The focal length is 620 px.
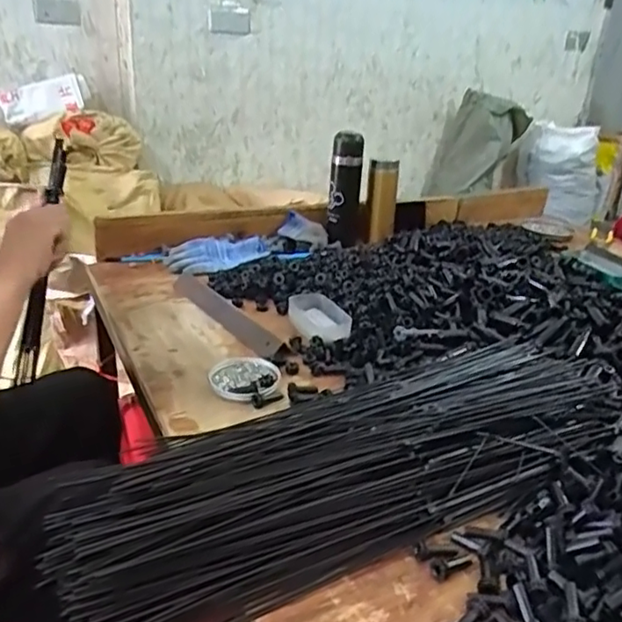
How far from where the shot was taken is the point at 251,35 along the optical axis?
2.41 m

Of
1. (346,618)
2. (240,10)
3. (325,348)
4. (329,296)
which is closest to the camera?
(346,618)

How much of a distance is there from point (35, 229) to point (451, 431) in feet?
1.60

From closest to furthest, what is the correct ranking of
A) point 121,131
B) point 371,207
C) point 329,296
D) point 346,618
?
1. point 346,618
2. point 329,296
3. point 371,207
4. point 121,131

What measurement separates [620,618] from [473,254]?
743 mm

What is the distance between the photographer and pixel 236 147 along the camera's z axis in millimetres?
2578

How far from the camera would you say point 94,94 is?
8.194ft

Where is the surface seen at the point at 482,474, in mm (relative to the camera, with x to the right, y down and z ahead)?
(163, 156, 588)

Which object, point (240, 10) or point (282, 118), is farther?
point (282, 118)

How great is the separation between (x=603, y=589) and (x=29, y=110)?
274.2cm

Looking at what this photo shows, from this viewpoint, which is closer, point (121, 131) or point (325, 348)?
point (325, 348)

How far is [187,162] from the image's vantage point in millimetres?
2624

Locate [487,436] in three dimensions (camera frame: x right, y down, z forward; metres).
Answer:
(0.175, 0.124, 0.615)

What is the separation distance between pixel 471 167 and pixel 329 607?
8.437 feet

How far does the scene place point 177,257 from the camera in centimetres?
111.7

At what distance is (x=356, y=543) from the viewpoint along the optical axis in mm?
537

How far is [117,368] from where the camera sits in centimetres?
123.6

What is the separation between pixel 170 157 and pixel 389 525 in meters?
2.28

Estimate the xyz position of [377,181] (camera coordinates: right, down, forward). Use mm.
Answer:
(130, -255, 1217)

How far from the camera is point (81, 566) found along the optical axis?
0.49 m

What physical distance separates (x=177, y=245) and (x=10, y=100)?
176.5 centimetres

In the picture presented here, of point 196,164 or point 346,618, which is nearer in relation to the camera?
point 346,618

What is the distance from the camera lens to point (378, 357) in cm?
82.7
